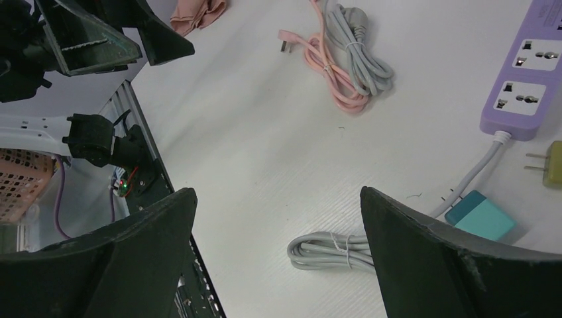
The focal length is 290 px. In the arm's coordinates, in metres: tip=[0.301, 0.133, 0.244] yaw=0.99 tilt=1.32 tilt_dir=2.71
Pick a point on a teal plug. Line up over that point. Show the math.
Teal plug: pixel (476, 216)
Going straight down, the gripper lands at: (377, 239)
Gap right in the picture ≈ 0.101 m
Gap up in the picture ≈ 0.011 m
Picture right, in the arm's axes = (cos(yaw), sin(yaw)) = (cos(0.99), sin(0.99)) = (0.549, 0.836)
Picture up, in the arm's axes = (-sin(yaw), cos(yaw)) = (-0.836, 0.549)
Move = gap right × picture right + gap up × picture up = 0.101 × (0.549, 0.836) + 0.011 × (-0.836, 0.549) = (0.046, 0.090) m
Goal = tip + move = (0.301, 0.133) + (0.046, 0.090) = (0.347, 0.223) m
Distance to move = √(0.046² + 0.090²) = 0.101 m
Lined up before moving (within 0.02 m)? 0.101 ≥ 0.02, so no
